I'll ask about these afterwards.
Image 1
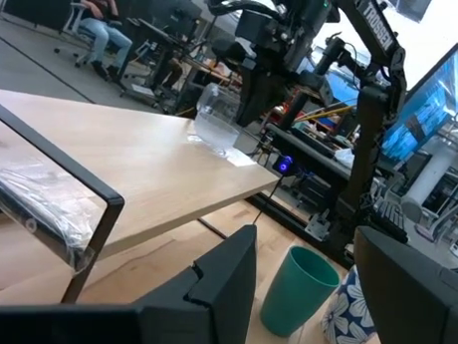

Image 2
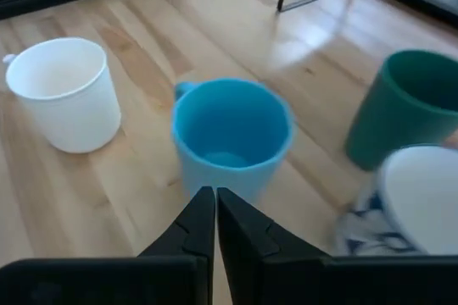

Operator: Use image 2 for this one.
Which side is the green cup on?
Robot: right
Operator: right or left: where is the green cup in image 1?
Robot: right
